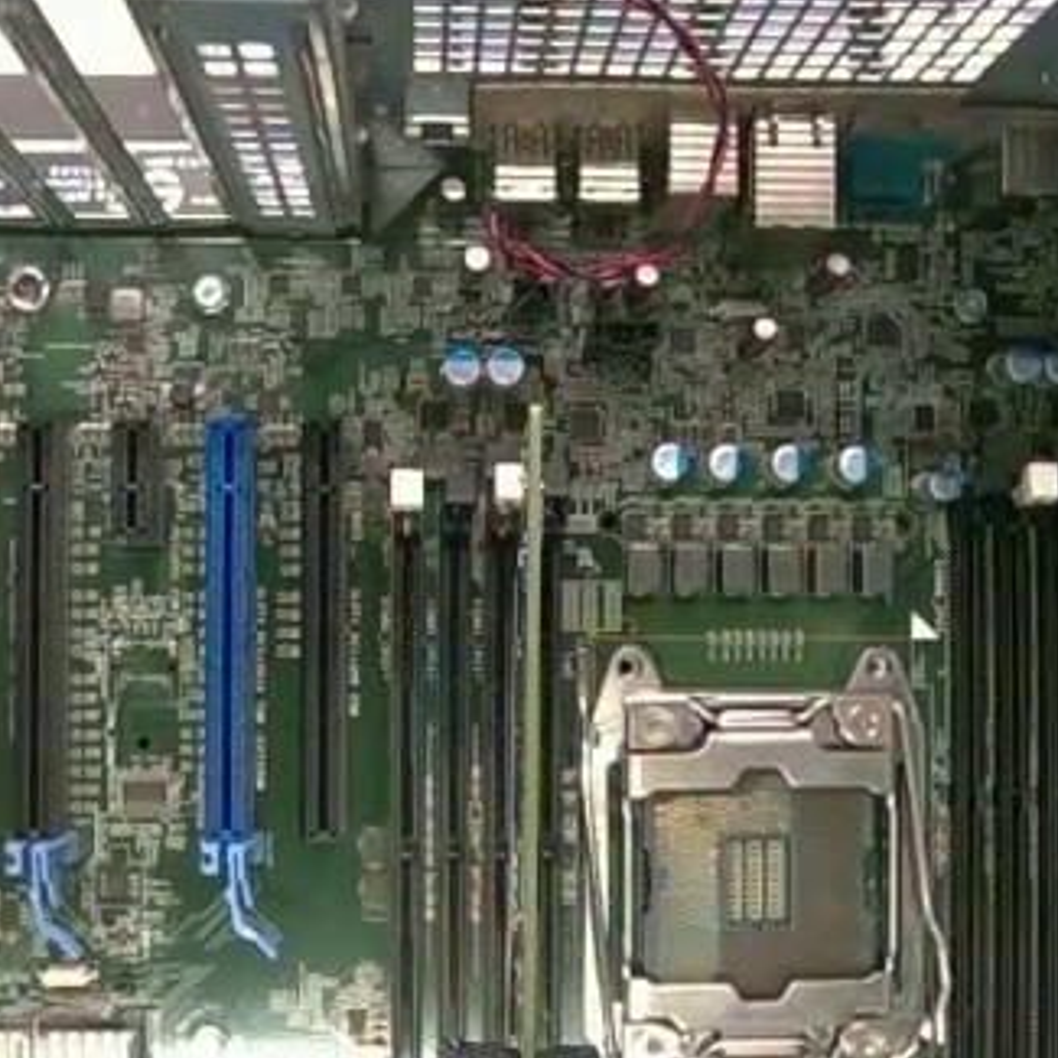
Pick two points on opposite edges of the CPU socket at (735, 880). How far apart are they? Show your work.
Real size ≈ 7.7 cm
Endpoints: (587, 880), (932, 880)
Size in the image = 932 − 587 = 345 px
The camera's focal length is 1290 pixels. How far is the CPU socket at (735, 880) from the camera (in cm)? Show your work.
Depth = focal length × real size / size in the image = 1290 × 7.7 / 345 = 28.8 cm
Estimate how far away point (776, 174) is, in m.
0.259
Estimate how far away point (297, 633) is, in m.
0.282
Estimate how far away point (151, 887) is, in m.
0.280
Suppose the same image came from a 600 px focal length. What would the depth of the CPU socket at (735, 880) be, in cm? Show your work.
Depth = focal length × real size / size in the image = 600 × 7.7 / 345 = 13.4 cm
